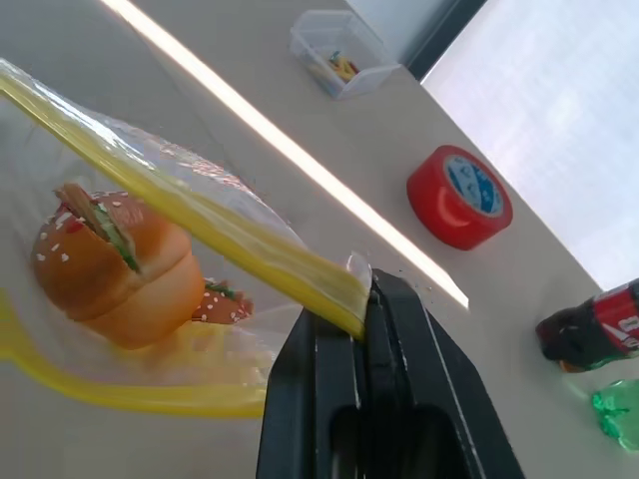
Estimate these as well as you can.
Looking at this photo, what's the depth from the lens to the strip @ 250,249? 0.068 metres
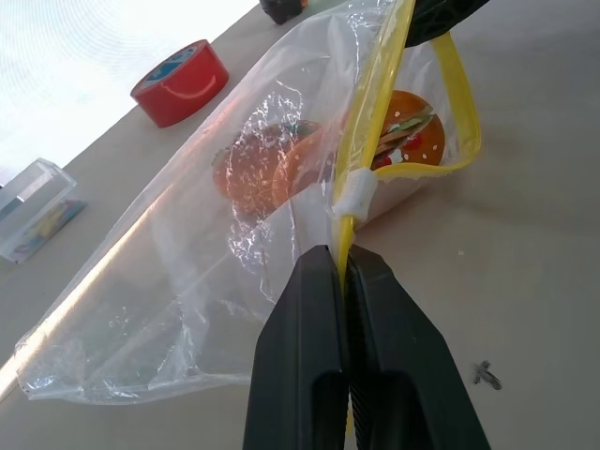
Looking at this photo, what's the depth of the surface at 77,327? 0.238 metres
